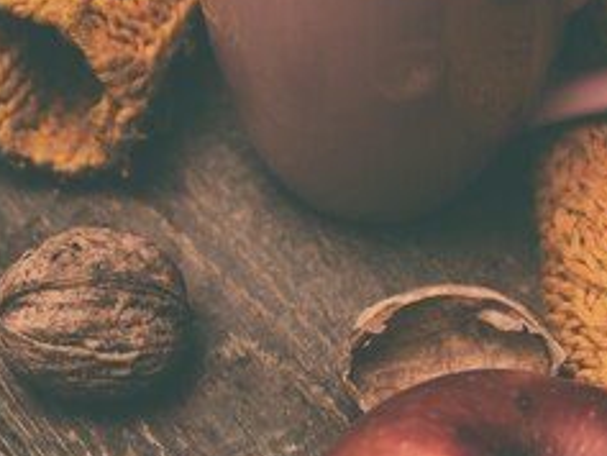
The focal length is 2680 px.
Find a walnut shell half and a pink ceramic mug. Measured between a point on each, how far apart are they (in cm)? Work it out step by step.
Walnut shell half: pixel (441, 339), depth: about 53.6 cm
Pink ceramic mug: pixel (418, 19), depth: about 50.0 cm
Offset across the image: about 6.3 cm
Depth offset = 53.6 - 50.0 = 3.6 cm
Total distance = sqrt(offset across the image^2 + depth offset^2) = sqrt(6.3^2 + 3.6^2) = 7.3 cm
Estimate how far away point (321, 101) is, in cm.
52.3
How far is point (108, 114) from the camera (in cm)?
54.8
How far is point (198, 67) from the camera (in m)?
0.578
